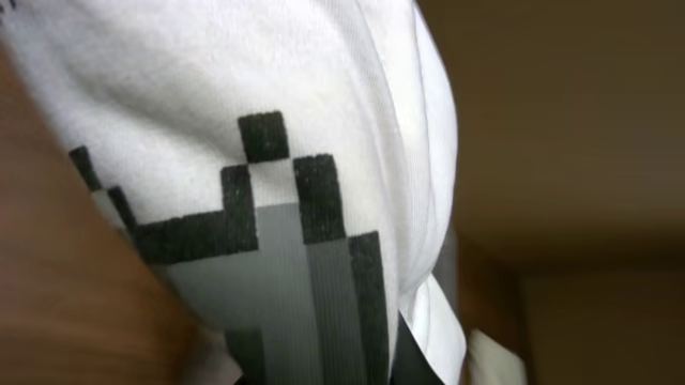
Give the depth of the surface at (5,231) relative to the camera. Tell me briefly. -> About 26.0 centimeters.
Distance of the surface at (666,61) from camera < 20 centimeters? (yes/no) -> No.
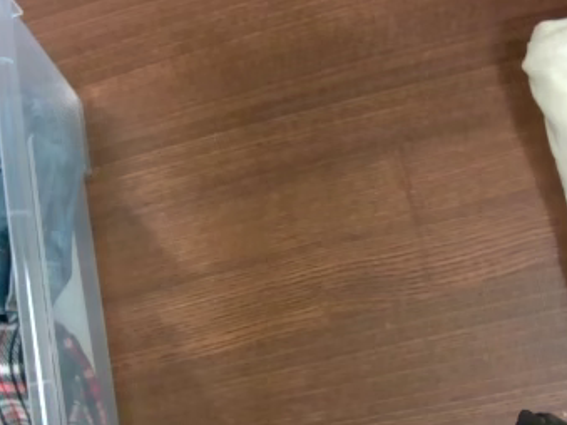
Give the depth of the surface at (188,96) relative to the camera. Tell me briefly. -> About 40.7 centimeters.
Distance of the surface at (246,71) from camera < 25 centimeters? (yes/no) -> No.
